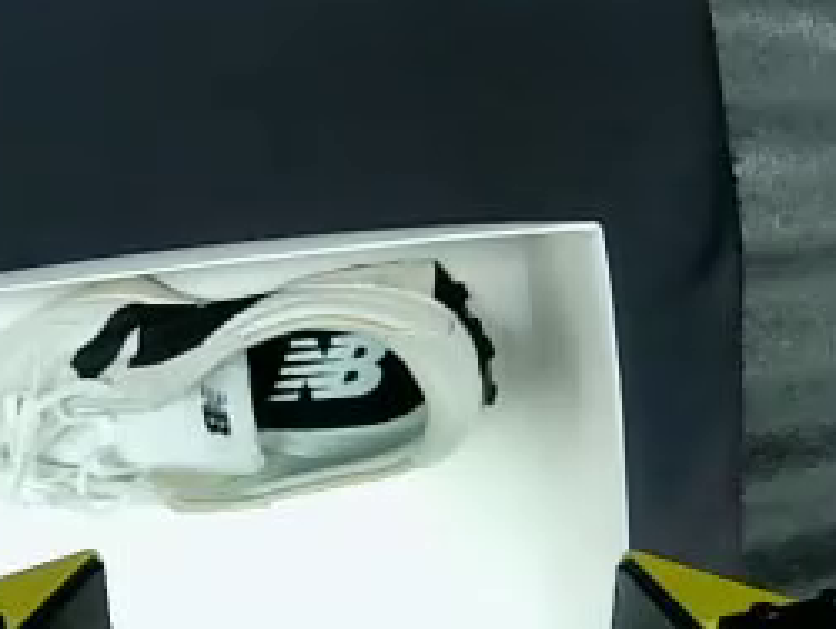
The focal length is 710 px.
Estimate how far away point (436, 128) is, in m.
0.347
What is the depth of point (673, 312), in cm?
34.6
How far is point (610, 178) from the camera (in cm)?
34.2
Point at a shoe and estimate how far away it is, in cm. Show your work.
Pixel: (138, 389)
Edge pixels: (209, 301), (221, 505)
Size in the image = √((221 - 209)² + (505 - 301)²) = 204 px
Real size ≈ 8.8 cm
Distance from the camera = focal length × real size / size in the image = 710 × 8.8 / 204 = 30.6 cm
